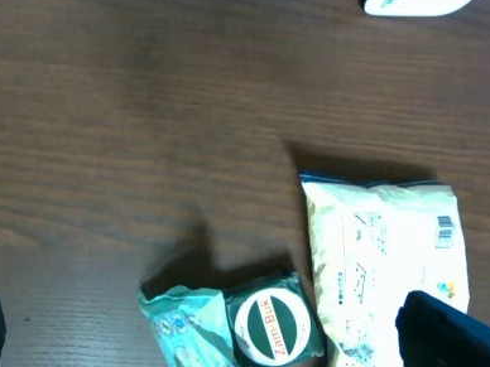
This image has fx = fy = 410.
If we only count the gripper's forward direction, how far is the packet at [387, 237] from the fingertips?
About 15.7 centimeters, forward only.
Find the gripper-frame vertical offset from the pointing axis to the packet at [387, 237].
Shift 8.9 centimeters down.
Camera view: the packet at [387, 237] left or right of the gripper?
It's right for the packet at [387, 237].
